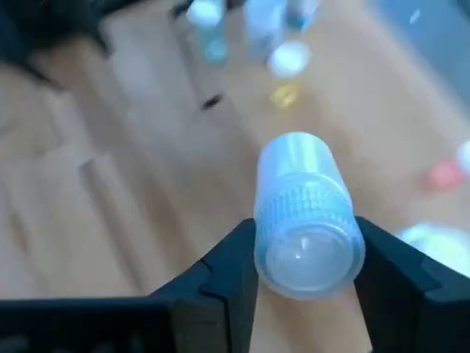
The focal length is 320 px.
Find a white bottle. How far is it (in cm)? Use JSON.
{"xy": [309, 251], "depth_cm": 8.5}
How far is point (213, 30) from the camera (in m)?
0.275
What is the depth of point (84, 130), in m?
0.447
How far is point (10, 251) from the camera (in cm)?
39.5
